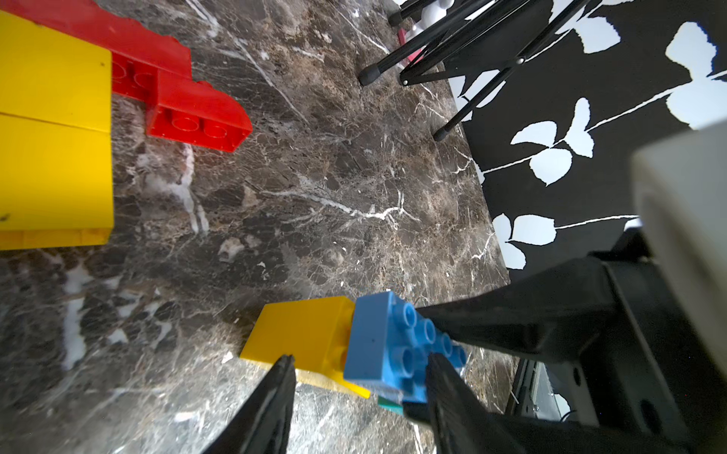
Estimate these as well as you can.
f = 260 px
Input: Say how far the tool tip is from the yellow brick seen at x=56, y=70. Use centimeters. Just the number.
Output: 16
Input: The blue brick seen at x=395, y=338 — left of the gripper or not?
Output: no
